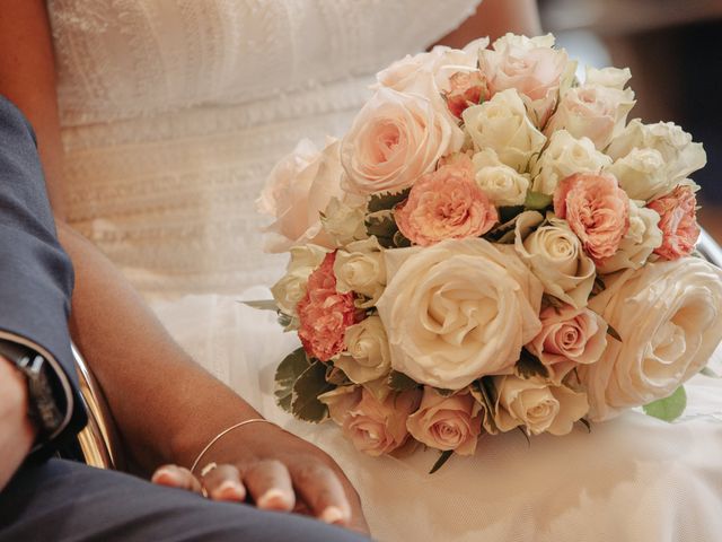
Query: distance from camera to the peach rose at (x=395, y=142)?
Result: Looks like 78.6 centimetres.
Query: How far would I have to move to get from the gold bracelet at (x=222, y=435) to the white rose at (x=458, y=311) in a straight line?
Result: About 15.7 centimetres apart.
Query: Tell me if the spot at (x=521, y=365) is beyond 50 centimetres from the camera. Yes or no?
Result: yes
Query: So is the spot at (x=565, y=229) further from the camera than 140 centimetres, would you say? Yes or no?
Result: no
